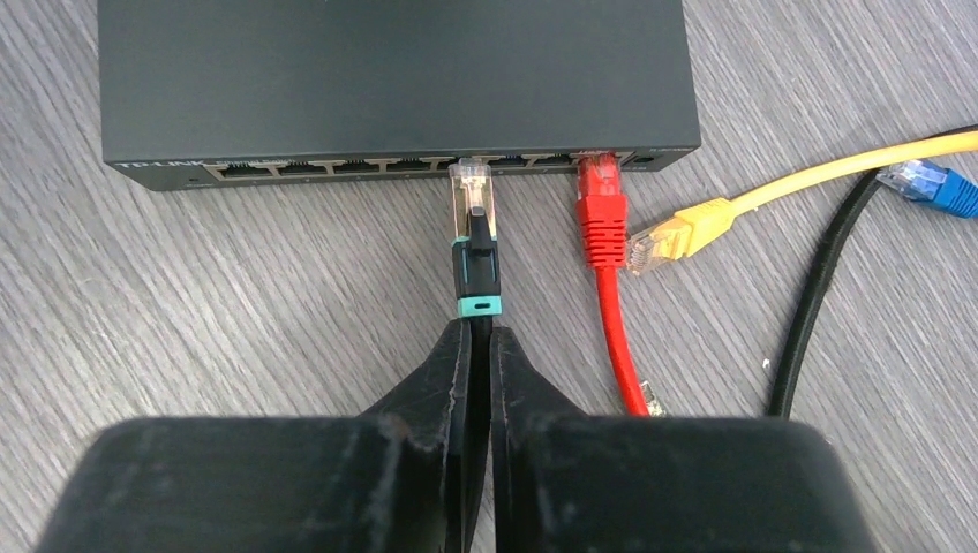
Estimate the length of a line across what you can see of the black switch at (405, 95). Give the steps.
Physical size ≈ 15.7 cm
Opposite edges: (100, 95), (696, 95)
Size in pixels = 696 - 100 = 596 px
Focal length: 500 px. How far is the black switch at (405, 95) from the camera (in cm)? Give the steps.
Depth = focal length * physical size / size in pixels = 500 * 15.7 / 596 = 13.2 cm
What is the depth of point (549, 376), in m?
0.158
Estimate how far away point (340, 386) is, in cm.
14.5
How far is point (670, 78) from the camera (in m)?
0.146
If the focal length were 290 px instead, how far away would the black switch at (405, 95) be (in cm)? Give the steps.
Depth = focal length * physical size / size in pixels = 290 * 15.7 / 596 = 7.6 cm
